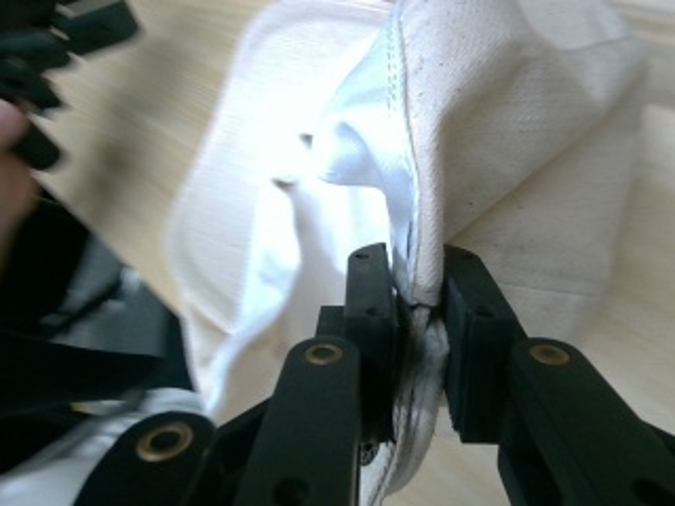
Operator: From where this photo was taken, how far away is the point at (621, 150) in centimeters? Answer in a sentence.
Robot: From the viewpoint of this photo, the point at (621, 150) is 15.7cm away.
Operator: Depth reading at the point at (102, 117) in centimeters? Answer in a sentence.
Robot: The camera is separated from the point at (102, 117) by 40.0cm.
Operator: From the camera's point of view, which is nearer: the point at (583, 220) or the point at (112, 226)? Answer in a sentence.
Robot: Depth-wise, of the point at (583, 220) and the point at (112, 226), the nearer is the point at (583, 220).
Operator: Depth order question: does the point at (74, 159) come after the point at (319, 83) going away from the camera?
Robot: yes
